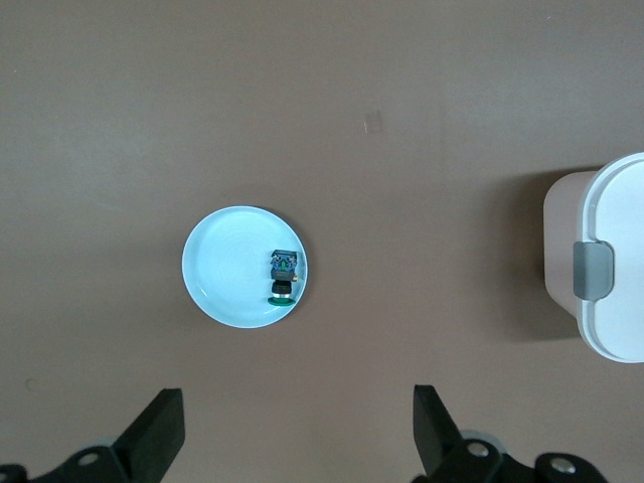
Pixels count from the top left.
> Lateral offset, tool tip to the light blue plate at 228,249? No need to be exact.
left 5in
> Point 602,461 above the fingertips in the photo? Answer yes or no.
no
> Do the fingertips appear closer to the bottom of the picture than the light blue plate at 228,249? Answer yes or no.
yes
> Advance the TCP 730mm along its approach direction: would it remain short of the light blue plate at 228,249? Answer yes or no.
no
